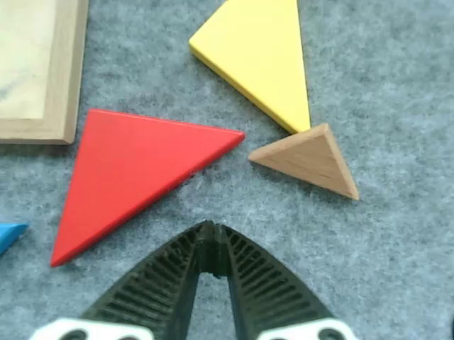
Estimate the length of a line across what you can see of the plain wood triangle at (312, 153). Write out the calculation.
True size ~ 2.5 cm
Edge pixels: (303, 180), (324, 123)
Size in the image = sqrt((324 - 303)**2 + (180 - 123)**2) = 61 px
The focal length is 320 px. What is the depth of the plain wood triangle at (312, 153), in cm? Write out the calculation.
Depth = focal length * true size / size in the image = 320 * 2.5 / 61 = 13.1 cm
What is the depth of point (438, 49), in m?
0.140
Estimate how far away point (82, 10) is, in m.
0.147
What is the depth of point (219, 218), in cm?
13.5
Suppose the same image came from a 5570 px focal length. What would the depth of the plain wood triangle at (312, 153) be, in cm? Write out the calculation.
Depth = focal length * true size / size in the image = 5570 * 2.5 / 61 = 228.3 cm
